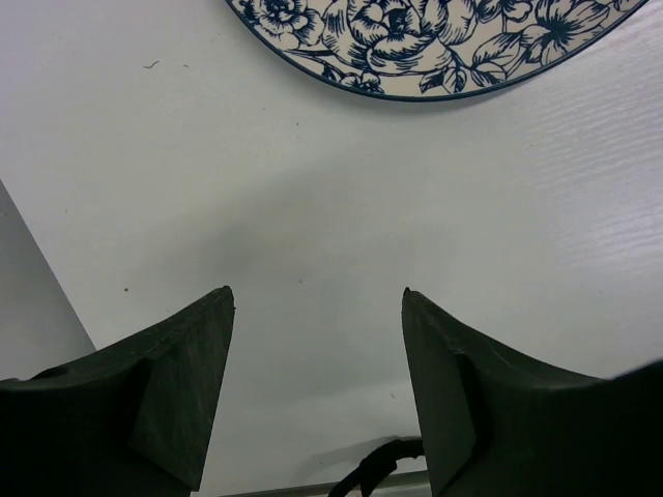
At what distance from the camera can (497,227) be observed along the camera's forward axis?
0.20m

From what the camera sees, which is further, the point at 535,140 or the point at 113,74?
the point at 113,74

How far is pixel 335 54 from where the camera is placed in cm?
17.9

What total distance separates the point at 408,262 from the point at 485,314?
49 millimetres

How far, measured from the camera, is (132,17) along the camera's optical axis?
212 millimetres

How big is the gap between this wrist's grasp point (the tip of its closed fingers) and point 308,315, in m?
0.10

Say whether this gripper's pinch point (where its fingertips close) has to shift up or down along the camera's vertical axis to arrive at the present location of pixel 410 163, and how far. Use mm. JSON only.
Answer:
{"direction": "up", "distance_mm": 61}

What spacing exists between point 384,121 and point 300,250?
0.271ft

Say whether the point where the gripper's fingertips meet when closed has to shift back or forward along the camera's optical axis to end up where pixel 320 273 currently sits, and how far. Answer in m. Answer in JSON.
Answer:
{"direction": "forward", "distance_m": 0.082}

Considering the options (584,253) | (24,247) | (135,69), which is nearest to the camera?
(584,253)

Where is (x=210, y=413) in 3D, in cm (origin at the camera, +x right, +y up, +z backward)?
(-3.8, -5.0, -12.3)

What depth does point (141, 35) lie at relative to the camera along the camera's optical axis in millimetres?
214

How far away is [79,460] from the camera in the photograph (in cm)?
6.2

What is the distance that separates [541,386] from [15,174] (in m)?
0.32

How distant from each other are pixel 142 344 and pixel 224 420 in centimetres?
21.6

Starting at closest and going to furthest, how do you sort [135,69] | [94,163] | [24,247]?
[135,69]
[94,163]
[24,247]

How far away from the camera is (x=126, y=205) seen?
248 mm

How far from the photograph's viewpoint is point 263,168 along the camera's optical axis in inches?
8.68

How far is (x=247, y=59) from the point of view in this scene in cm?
20.5

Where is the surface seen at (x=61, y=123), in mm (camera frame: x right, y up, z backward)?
(-164, 75, -241)

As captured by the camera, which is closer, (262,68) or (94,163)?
(262,68)

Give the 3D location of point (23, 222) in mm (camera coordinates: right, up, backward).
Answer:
(-224, 19, -289)

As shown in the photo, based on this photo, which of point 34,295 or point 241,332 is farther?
point 34,295

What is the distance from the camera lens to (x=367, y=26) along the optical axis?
0.586ft

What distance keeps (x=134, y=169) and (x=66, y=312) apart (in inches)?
5.69

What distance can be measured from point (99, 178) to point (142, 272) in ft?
0.21

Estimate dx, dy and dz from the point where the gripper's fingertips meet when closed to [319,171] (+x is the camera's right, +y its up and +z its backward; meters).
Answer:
(-0.002, 0.059, -0.065)
